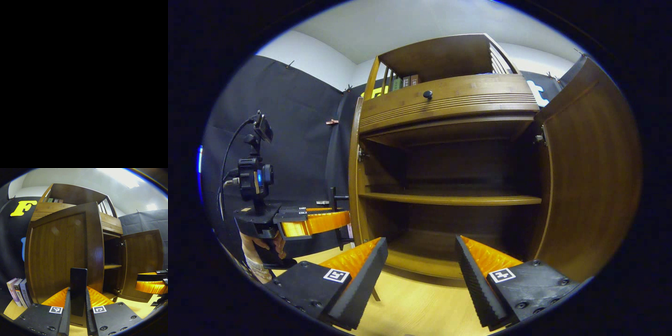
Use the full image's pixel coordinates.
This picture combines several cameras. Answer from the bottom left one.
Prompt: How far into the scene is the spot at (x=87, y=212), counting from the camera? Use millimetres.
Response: Roughly 155 mm.

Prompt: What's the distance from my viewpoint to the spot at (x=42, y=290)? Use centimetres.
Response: Roughly 18.5 cm.

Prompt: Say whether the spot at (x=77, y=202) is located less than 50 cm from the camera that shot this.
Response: No.

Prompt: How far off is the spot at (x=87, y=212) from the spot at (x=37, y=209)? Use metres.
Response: Roughly 0.278 m.

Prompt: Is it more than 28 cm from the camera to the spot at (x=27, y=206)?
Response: Yes.

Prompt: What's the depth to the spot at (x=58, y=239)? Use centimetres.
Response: Roughly 17.4 cm.

